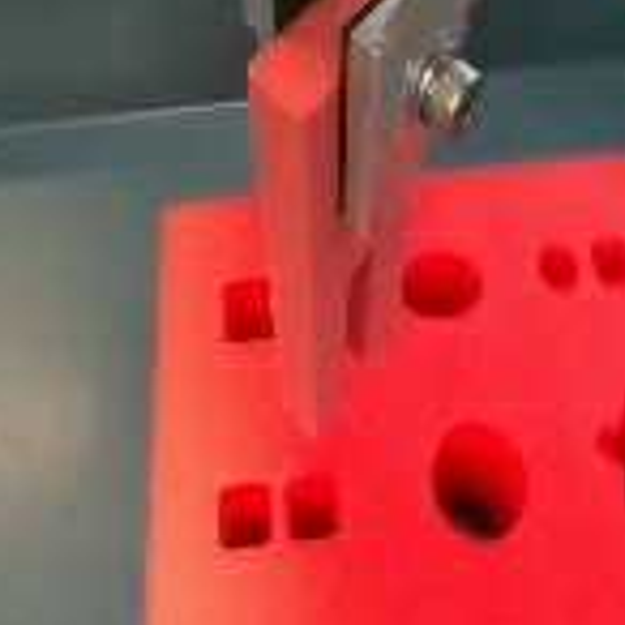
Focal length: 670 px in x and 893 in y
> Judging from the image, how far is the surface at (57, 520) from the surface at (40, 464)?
2.4 cm
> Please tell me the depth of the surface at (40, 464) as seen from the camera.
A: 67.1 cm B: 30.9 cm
B: 30.9 cm
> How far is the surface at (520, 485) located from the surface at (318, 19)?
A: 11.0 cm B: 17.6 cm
B: 17.6 cm
